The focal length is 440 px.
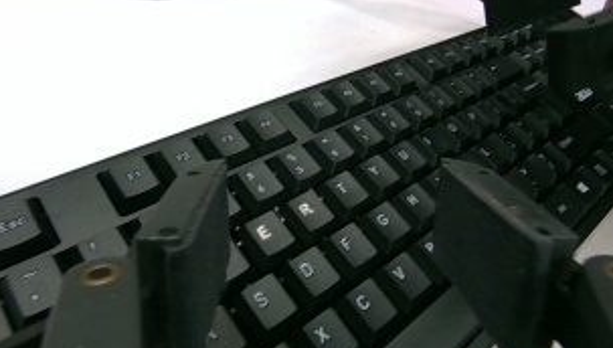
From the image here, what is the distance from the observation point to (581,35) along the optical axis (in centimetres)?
13.6

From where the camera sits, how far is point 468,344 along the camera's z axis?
0.495 feet

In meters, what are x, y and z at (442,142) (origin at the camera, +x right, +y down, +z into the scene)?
(0.062, -0.014, 0.203)

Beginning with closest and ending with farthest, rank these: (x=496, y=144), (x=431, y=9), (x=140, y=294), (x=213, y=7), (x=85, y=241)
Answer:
(x=140, y=294) < (x=85, y=241) < (x=496, y=144) < (x=213, y=7) < (x=431, y=9)

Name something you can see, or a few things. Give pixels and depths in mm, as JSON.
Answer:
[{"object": "letter keys", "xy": [328, 213], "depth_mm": 161}]

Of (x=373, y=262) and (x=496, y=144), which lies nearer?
(x=373, y=262)

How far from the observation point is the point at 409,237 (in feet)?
0.55

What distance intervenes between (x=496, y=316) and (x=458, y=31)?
0.29m

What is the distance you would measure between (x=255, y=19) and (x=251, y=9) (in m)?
0.01

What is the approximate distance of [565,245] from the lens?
6.9cm

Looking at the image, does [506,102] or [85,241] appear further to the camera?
[506,102]

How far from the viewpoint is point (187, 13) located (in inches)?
9.90

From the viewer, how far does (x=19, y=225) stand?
0.416ft

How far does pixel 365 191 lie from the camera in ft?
0.56

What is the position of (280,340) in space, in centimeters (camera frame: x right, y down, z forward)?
(-0.8, 5.1, 13.5)

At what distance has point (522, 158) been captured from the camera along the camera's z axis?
0.722 feet

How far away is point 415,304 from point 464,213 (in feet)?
0.24

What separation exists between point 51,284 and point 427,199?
135mm
